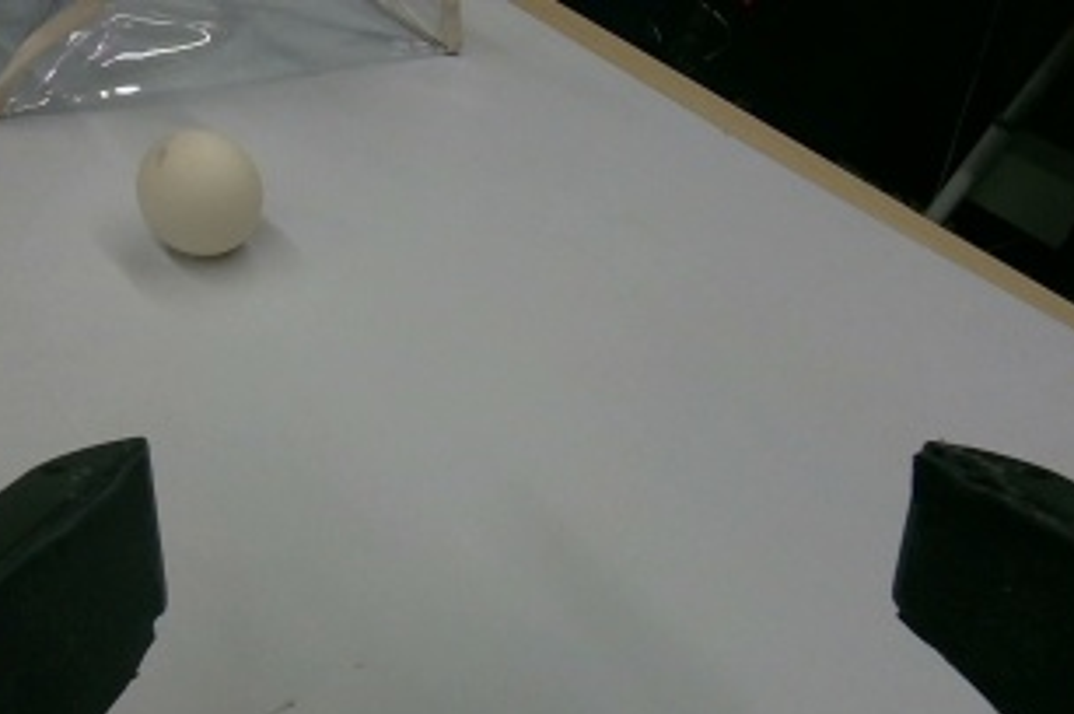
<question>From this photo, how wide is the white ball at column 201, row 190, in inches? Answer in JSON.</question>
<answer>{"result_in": 1.5}</answer>
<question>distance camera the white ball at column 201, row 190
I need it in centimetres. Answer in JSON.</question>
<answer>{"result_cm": 23.3}</answer>
